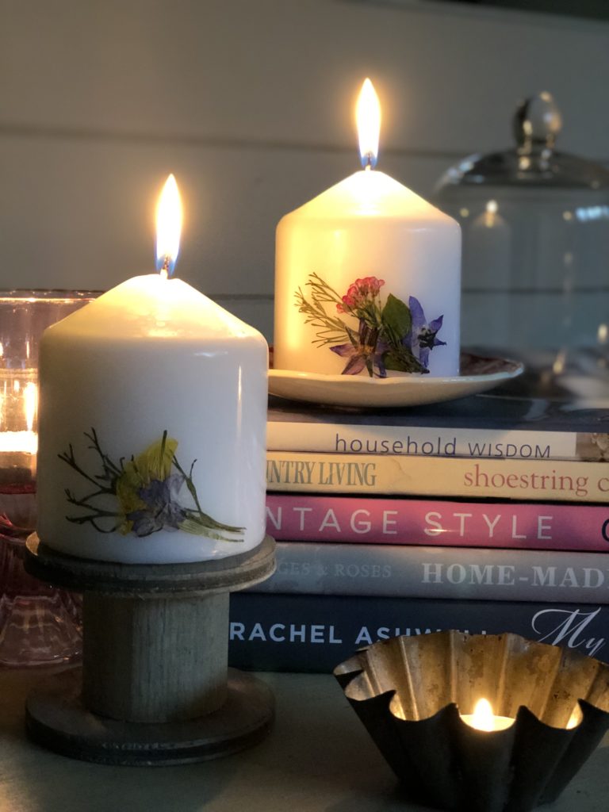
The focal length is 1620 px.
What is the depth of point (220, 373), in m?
0.520
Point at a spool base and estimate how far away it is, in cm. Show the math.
Position in the image: (145, 739)
Opposite edges: (28, 726), (270, 724)
Size in pixels = √((270 − 28)² + (726 − 724)²) = 242 px
Real size ≈ 8.0 cm
Distance = focal length × real size ÷ size in pixels = 1620 × 8.0 ÷ 242 = 53.6 cm
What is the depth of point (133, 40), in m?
0.806
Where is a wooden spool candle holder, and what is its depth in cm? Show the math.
Position in the image: (152, 663)
Opposite edges: (55, 750), (273, 543)
Size in pixels = √((273 − 55)² + (750 − 543)²) = 301 px
Real size ≈ 10.0 cm
Distance = focal length × real size ÷ size in pixels = 1620 × 10.0 ÷ 301 = 53.8 cm
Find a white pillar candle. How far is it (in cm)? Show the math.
Position in the image: (153, 429)
Opposite edges: (147, 563), (165, 256)
Size in pixels = √((165 − 147)² + (563 − 256)²) = 308 px
Real size ≈ 9.9 cm
Distance = focal length × real size ÷ size in pixels = 1620 × 9.9 ÷ 308 = 52.1 cm
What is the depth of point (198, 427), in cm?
51.8
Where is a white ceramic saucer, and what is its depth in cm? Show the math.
Position in the image: (393, 386)
Opposite edges: (269, 392), (522, 369)
Size in pixels = √((522 − 269)² + (392 − 369)²) = 254 px
Real size ≈ 9.4 cm
Distance = focal length × real size ÷ size in pixels = 1620 × 9.4 ÷ 254 = 60.0 cm
